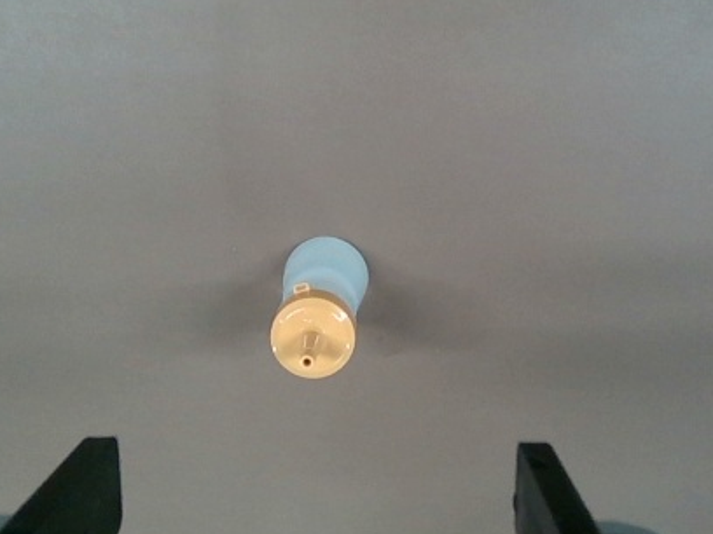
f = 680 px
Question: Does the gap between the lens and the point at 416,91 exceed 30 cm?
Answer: Yes.

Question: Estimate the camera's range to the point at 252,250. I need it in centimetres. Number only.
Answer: 57.3

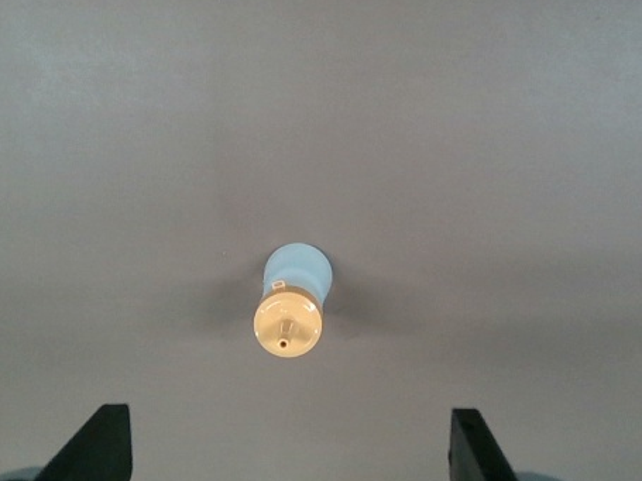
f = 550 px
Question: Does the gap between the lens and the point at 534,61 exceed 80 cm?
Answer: No.

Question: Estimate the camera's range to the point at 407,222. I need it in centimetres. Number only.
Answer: 56.5

